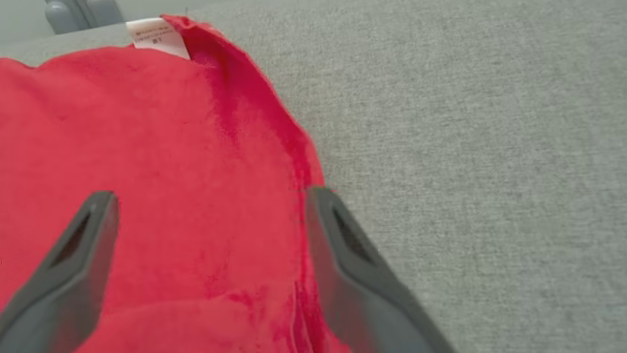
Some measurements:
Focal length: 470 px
| the small white label at pixel 157,35 camera depth | 233 millimeters |
| depth reading for the surface at 62,150 | 204 millimeters |
| the surface at 196,145 distance to camera | 198 millimeters |
| range offset the surface at 234,129 behind the surface at 261,316 | 60 millimeters |
| more distant of the surface at 56,322 / the surface at 517,344 | The surface at 517,344 |
| viewer distance to the surface at 282,296 | 151 millimeters |
| direct distance the surface at 261,316–the small white label at pixel 157,35 | 158 millimeters |
| d(the surface at 196,145, the surface at 56,322) | 134 millimeters |
